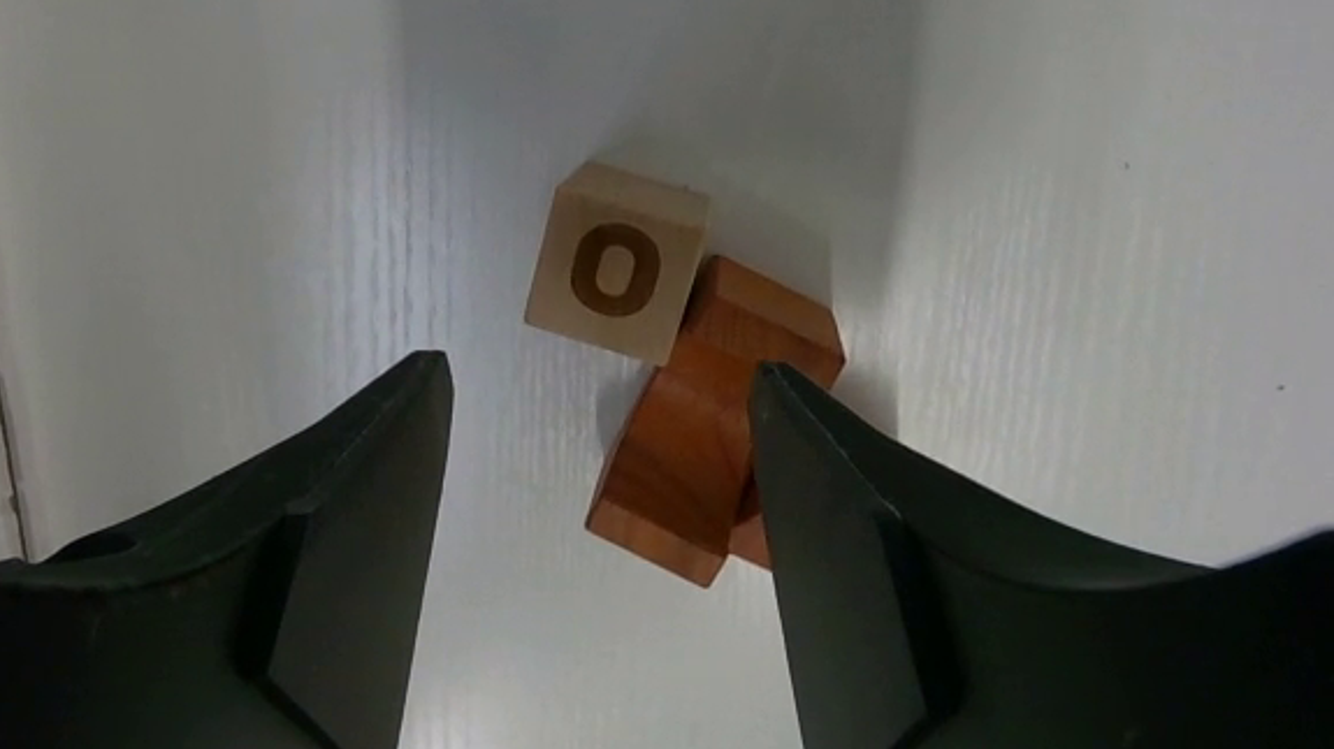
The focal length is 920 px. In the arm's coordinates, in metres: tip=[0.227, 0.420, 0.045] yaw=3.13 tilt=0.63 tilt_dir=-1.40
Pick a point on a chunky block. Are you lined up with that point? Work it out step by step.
Chunky block: pixel (625, 233)
Spot straight below the gripper: (613, 324)
Error right in the picture: about 0.003 m
Error up in the picture: about 0.018 m
Picture right, in the arm's axes = (cos(yaw), sin(yaw)) = (cos(3.13), sin(3.13)) = (-1.000, 0.012)
Picture up, in the arm's axes = (-sin(yaw), cos(yaw)) = (-0.012, -1.000)
Move = error right * picture right + error up * picture up = 0.003 * (-1.000, 0.012) + 0.018 * (-0.012, -1.000) = (-0.003, -0.018) m
Target = tip + move = (0.227, 0.420) + (-0.003, -0.018) = (0.224, 0.402) m
Distance to move = sqrt((-0.003)^2 + (-0.018)^2) = 0.018 m
Lined up (within 0.02 m)? 0.018 < 0.02, so yes
